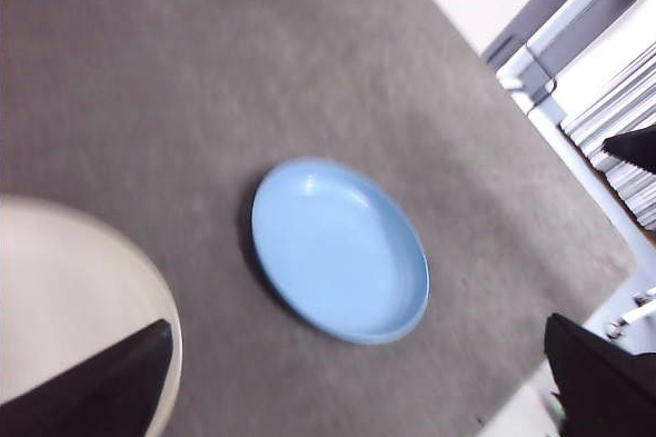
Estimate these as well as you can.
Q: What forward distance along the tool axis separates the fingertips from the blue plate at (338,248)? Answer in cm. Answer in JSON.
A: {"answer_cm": 35.8}
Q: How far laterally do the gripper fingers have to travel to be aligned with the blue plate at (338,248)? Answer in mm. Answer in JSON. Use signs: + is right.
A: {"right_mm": -24}
